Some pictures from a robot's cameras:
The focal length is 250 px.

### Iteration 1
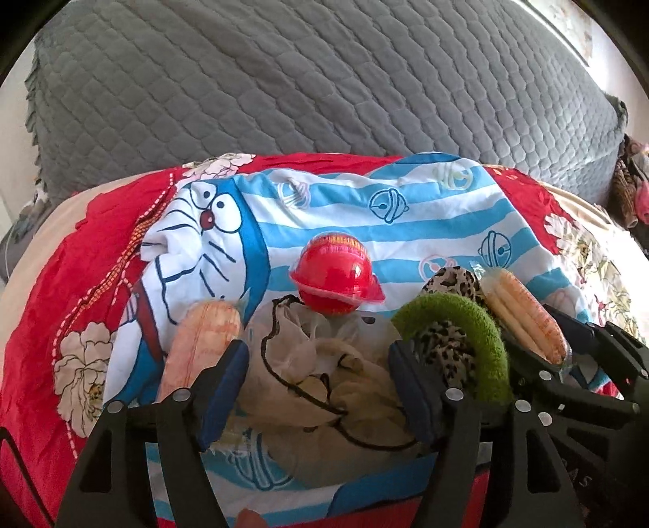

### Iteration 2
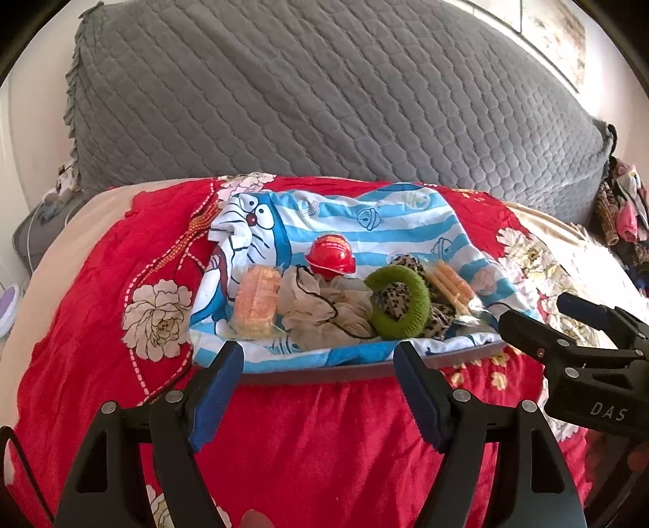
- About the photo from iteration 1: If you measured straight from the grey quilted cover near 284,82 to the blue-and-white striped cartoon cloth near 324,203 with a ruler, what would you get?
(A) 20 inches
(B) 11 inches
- (B) 11 inches
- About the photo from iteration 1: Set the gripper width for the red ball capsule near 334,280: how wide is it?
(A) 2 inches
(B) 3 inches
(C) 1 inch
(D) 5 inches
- (A) 2 inches
